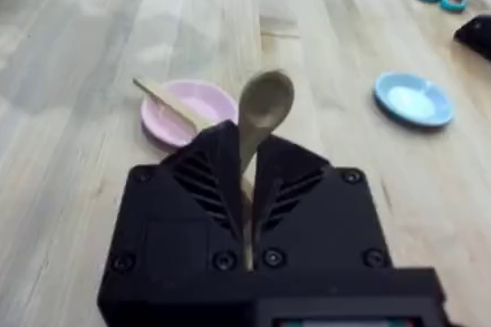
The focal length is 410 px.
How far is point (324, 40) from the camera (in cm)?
47.2
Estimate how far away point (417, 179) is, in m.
0.333
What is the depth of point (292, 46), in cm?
45.2
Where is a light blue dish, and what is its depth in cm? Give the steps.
Pixel: (412, 98)
Edges: (375, 84), (452, 115)
Span in pixels = √((452 − 375)² + (115 − 84)²) = 83 px
Physical span ≈ 7.8 cm
Distance = focal length × physical span / span in pixels = 410 × 7.8 / 83 = 38.5 cm
